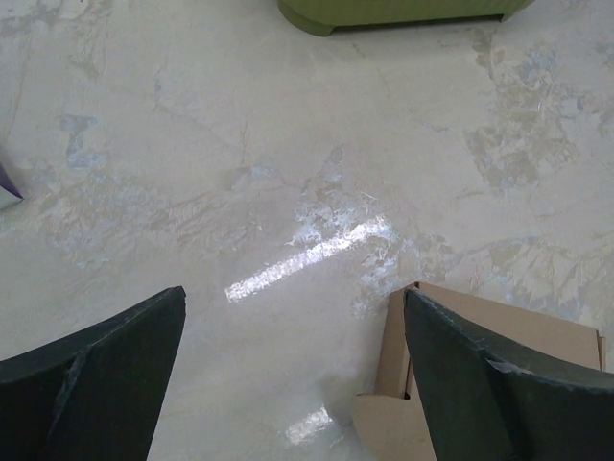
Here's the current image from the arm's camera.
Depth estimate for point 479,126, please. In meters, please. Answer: Maybe 0.427 m.
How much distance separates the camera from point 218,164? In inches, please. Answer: Roughly 14.0 in from the viewpoint.
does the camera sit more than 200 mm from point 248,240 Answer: Yes.
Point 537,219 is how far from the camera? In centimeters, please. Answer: It's about 40.8 cm away.
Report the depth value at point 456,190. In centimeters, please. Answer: Estimated at 39.8 cm.
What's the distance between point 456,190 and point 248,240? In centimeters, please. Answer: Looks like 22.5 cm.
